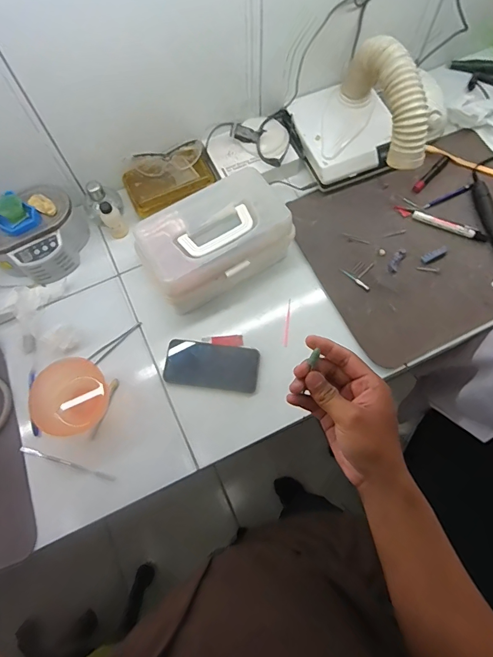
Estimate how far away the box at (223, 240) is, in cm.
74.0
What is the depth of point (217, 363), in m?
0.720
